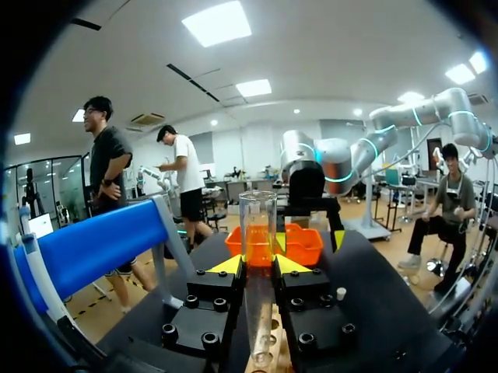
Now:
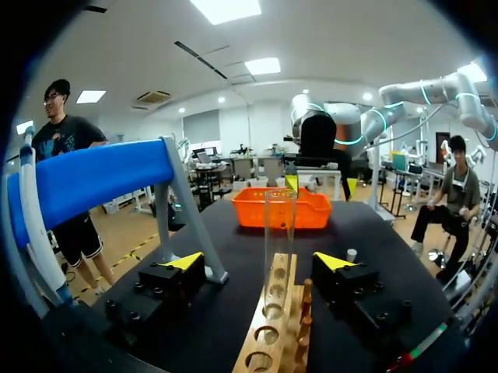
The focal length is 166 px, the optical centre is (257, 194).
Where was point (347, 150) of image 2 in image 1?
[338, 188]
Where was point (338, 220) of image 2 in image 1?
[329, 254]
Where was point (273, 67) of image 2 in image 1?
[264, 88]
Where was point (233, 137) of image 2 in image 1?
[226, 159]
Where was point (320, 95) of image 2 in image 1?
[311, 113]
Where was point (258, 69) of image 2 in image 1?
[249, 91]
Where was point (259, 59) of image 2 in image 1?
[250, 81]
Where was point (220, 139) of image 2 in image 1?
[214, 162]
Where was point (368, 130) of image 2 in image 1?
[358, 162]
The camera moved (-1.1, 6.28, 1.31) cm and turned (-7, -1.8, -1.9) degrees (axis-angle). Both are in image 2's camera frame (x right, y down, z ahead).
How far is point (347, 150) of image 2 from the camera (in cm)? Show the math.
Match in image 1: (338, 188)
Lens distortion: too large to triangulate
Depth by eye ≈ 41.9 cm
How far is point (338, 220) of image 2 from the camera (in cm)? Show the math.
Match in image 1: (329, 254)
Lens distortion: too large to triangulate
Depth by eye ≈ 49.7 cm
